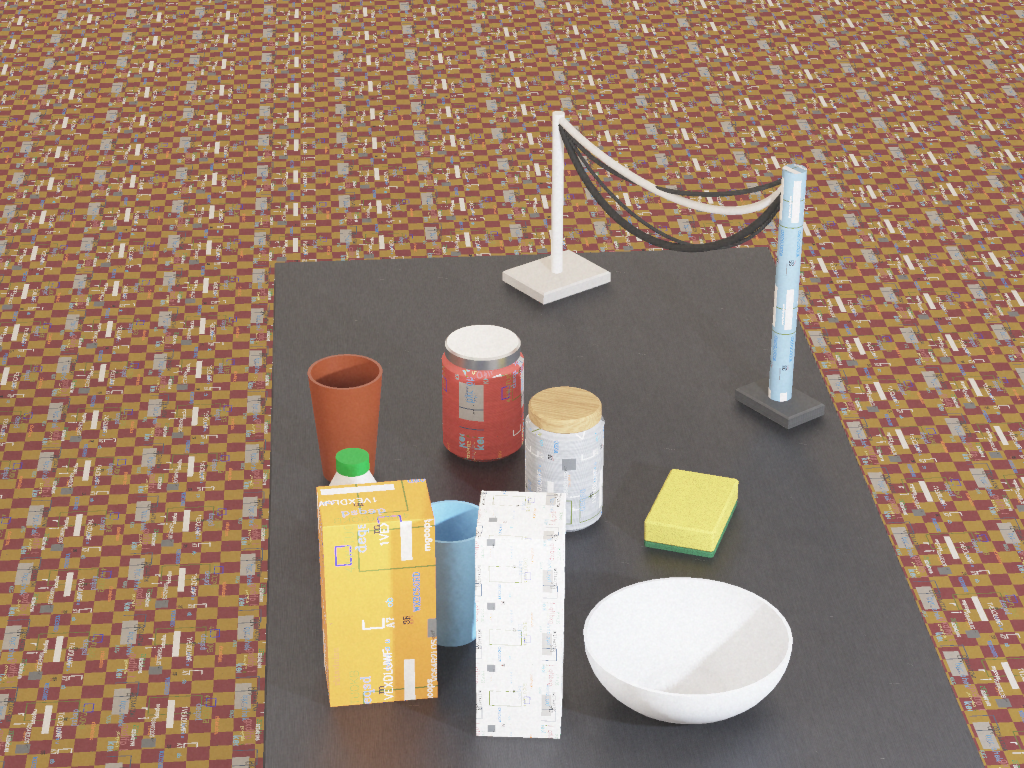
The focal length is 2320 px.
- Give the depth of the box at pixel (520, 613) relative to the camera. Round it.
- 188 cm
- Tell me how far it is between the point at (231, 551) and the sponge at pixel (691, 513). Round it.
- 138 cm
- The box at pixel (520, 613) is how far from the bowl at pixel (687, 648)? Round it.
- 22 cm
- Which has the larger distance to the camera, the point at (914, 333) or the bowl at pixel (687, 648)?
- The point at (914, 333)
